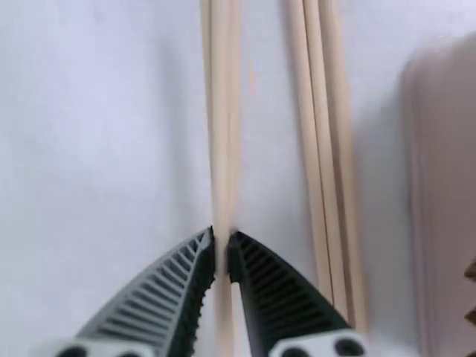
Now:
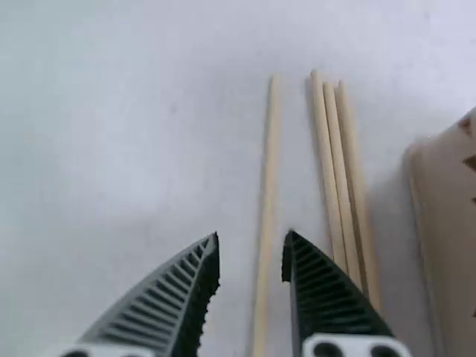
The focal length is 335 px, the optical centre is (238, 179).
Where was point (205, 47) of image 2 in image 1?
out of view
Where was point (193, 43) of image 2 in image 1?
out of view
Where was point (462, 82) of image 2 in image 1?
out of view
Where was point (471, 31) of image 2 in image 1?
out of view
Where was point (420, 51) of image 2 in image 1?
out of view
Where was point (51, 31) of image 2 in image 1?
out of view
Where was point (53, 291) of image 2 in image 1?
[4, 263]
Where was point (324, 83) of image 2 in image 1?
out of view
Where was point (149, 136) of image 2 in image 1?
[85, 72]
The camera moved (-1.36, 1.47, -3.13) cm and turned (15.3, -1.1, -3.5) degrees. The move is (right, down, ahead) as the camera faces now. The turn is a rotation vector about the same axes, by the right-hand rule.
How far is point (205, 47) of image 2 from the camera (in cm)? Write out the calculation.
Same point in image 1: out of view, so can't triangulate
Estimated depth ≈ 21.1 cm
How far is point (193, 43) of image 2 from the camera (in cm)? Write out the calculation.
Same point in image 1: out of view, so can't triangulate
Estimated depth ≈ 21.2 cm
